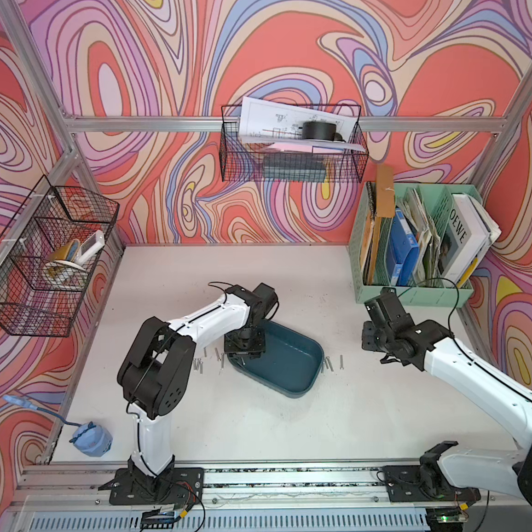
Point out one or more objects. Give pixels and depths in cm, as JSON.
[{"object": "blue binder in organizer", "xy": [403, 261], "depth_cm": 95.5}, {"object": "white tube in left basket", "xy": [90, 247], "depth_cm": 75.5}]
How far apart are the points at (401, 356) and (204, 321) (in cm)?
35.3
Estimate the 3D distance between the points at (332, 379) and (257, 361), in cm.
21.3
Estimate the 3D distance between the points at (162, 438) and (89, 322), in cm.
61.9
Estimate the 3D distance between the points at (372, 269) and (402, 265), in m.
0.088
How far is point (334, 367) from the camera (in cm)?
93.3
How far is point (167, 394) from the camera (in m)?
0.493
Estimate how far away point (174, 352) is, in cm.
49.8
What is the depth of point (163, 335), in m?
0.542
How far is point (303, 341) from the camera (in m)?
0.923
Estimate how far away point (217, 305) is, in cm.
62.2
